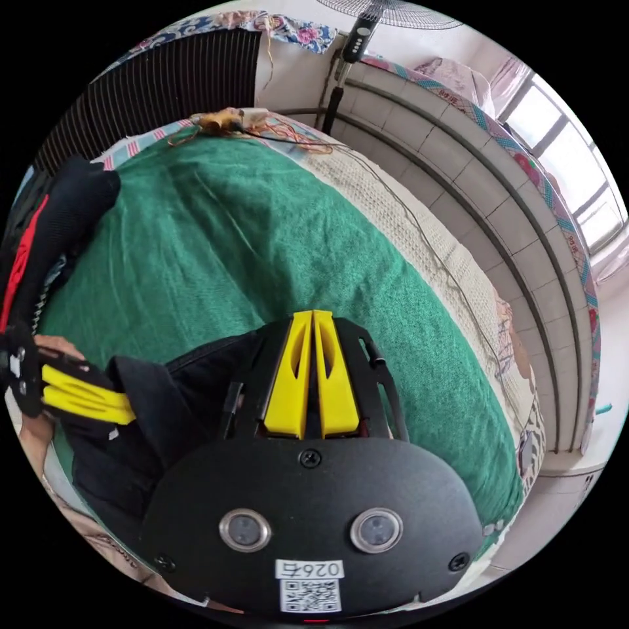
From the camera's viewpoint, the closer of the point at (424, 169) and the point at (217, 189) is the point at (217, 189).
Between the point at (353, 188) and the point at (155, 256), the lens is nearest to the point at (155, 256).
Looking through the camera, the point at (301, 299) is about 174 mm away.
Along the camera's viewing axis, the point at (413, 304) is 196 mm out.
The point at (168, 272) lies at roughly 167 mm from the camera.
